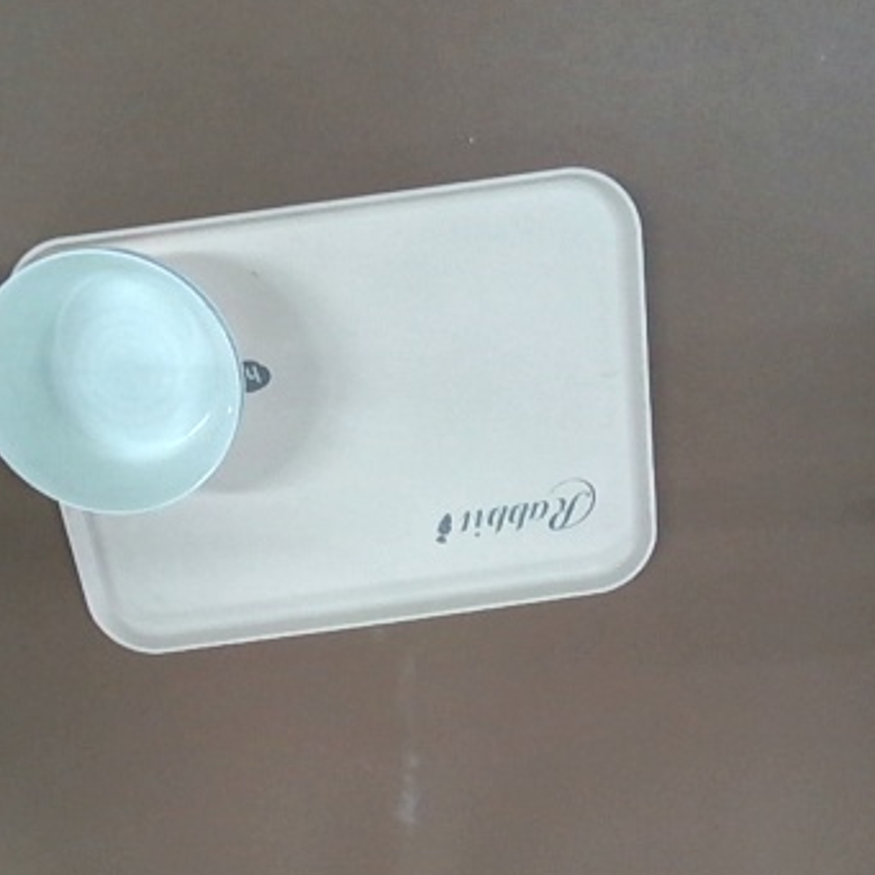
1. Which side should I shove the white bowl seen at (103,381) from, right or left, so it slides out of the frame across the more distant side edge?
Left.
2. Viewed in portrait after a clockwise quarter-turn, does the white bowl seen at (103,381) lie toward the top or bottom?
Top.
